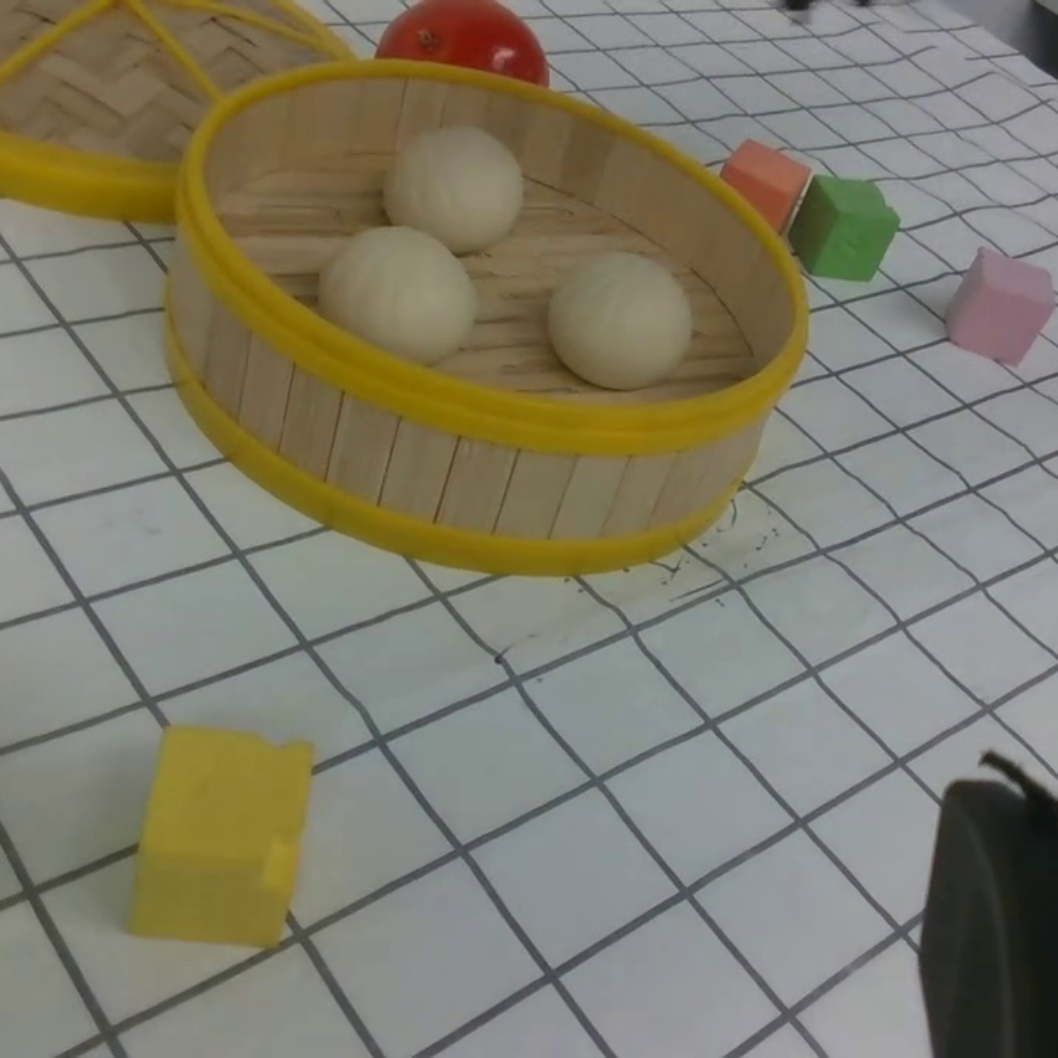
* **required jaw opening for the green block at (847, 222):** 4.6 cm
